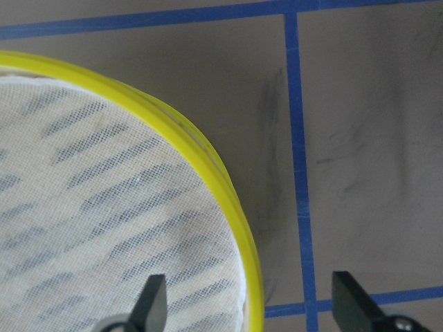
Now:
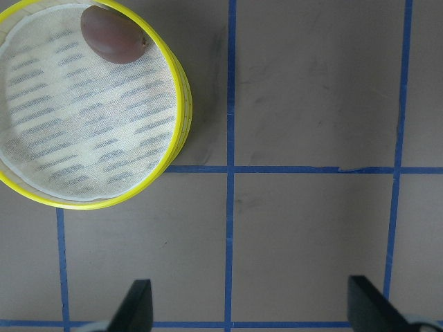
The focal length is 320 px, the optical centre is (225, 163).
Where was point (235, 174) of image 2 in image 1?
[320, 314]
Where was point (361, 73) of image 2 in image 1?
out of view
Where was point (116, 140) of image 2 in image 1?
out of view
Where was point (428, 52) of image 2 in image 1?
out of view
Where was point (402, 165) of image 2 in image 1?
out of view
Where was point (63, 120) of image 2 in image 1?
out of view
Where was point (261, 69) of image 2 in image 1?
[349, 135]
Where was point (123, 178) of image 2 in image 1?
out of view
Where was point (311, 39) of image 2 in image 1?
[429, 76]
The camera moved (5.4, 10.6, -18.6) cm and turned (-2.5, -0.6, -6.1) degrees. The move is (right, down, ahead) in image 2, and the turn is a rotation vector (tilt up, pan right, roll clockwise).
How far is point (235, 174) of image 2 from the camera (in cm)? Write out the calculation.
Match in image 1: (320, 314)
Lens distortion: small
Without the rotation = (320, 314) rotated by (2.5, 0.6, 6.1) degrees = (306, 307)
Disparity in y = 307 - 174 = 133 px
Pixels from centre = 307 - 163 = 144 px
Depth = (focal length * move down - pixels from centre * move ahead) / disparity = (320 * 10.6 - 144 * (-18.6)) / 133 = (3392 - (-2678.4)) / 133 = 6070.4 / 133 = 45.6 cm
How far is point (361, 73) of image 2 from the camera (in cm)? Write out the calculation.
Match in image 1: out of view, so can't triangulate
Depth by eye: about 43.6 cm
